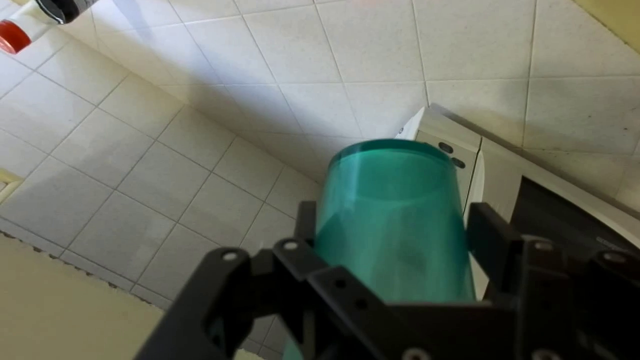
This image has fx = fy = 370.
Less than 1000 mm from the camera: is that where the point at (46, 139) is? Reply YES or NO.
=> YES
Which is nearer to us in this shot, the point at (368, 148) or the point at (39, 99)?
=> the point at (368, 148)
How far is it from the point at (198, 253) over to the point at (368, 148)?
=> 534 mm
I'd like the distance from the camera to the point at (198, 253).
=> 629 mm
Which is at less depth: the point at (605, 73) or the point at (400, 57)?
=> the point at (605, 73)
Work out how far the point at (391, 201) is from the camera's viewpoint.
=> 151 mm
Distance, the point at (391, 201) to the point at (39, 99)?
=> 694 mm
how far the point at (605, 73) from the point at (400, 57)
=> 195 mm
